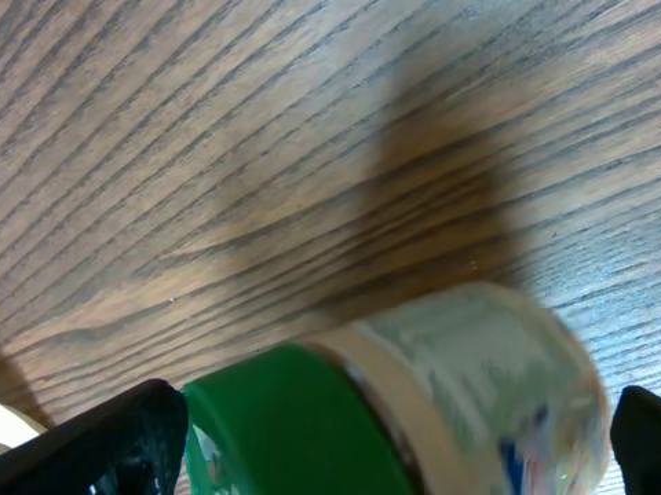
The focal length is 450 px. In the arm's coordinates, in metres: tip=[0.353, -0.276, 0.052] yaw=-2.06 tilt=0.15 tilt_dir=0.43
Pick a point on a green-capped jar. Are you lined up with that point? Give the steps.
Green-capped jar: at (405, 392)
Going straight down, the gripper lands at: (388, 406)
Offset right in the image ≈ 0.004 m
Offset up in the image ≈ 0.007 m
Image right, in the arm's axes = (cos(yaw), sin(yaw)) = (cos(-2.06), sin(-2.06)) = (-0.470, -0.883)
Image up, in the arm's axes = (-sin(yaw), cos(yaw)) = (0.883, -0.470)
Move = offset right · image right + offset up · image up = 0.004 · (-0.470, -0.883) + 0.007 · (0.883, -0.470) = (0.004, -0.007) m
Target = tip + move = (0.353, -0.276) + (0.004, -0.007) = (0.357, -0.283) m
Distance to move = √(0.004² + (-0.007)²) = 0.008 m
Lined up (within 0.02 m)? 0.008 < 0.02, so yes
